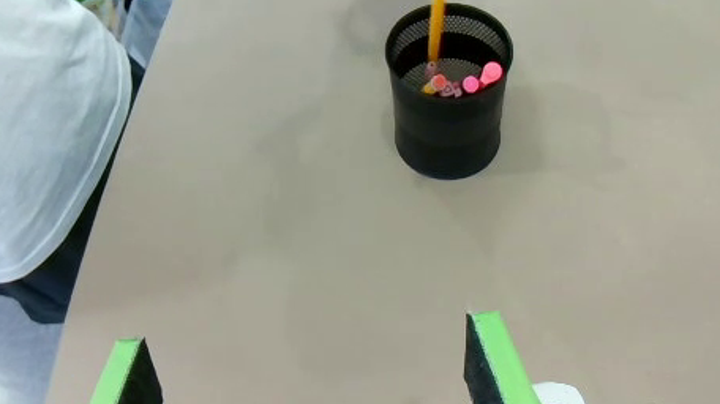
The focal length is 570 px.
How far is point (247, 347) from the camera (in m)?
0.385
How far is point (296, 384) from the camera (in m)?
0.366
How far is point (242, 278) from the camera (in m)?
0.412
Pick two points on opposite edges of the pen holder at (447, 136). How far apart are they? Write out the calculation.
True size ≈ 12.5 cm
Edge pixels: (449, 3), (449, 177)
Size in pixels = 177 − 3 = 174 px
